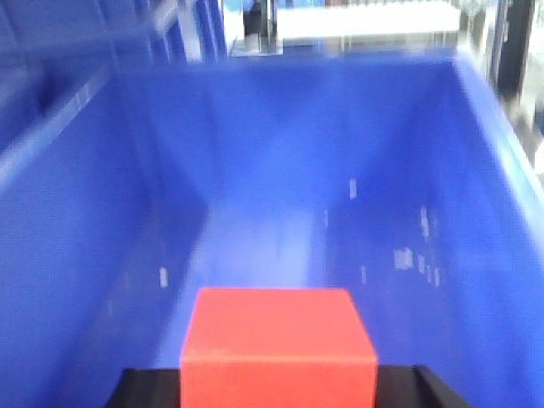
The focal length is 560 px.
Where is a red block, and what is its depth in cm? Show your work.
Position in the image: (279, 363)
Edge pixels: (182, 403), (373, 403)
Span in the image = 373 - 182 = 191 px
Real span ≈ 3.4 cm
Distance from the camera = focal length × real span / span in the image = 560 × 3.4 / 191 = 10.0 cm
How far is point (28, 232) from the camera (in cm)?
41.0
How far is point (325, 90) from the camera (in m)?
0.554
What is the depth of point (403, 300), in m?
0.506
